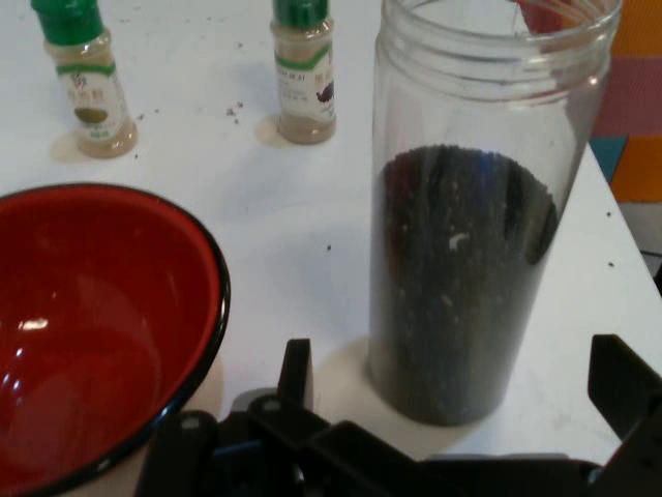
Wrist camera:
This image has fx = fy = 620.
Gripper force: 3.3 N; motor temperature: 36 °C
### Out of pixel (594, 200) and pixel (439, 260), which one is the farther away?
Comparing pixel (594, 200) with pixel (439, 260), the object at greater depth is pixel (594, 200).

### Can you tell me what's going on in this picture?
A dark gripper is near a clear jar partly filled with small black grains on a white table, with a red bowl and small seasoning bottles nearby.

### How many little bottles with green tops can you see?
Two

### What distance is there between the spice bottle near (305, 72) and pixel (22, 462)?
Pixel (22, 462) lies at a distance from the spice bottle near (305, 72) of about 254 mm.

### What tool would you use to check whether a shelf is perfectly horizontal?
A spirit level

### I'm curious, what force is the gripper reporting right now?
The gripper is reporting a force of 3.3 N.

